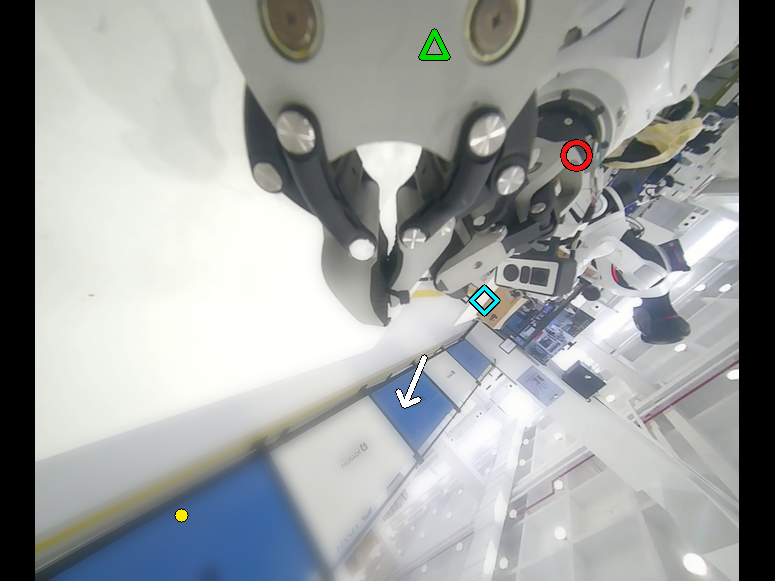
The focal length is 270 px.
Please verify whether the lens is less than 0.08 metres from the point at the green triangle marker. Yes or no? yes
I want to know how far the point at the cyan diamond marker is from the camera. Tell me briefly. I'd say 1.654 metres.
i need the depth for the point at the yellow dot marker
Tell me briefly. Roughly 1.637 metres.
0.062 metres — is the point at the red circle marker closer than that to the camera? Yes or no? no
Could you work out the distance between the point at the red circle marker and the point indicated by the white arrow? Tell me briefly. Estimated: 3.354 metres.
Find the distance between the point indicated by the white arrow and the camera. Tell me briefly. The camera is 3.200 metres from the point indicated by the white arrow.
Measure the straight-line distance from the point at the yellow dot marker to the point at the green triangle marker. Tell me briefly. Straight line: 2.525 metres.
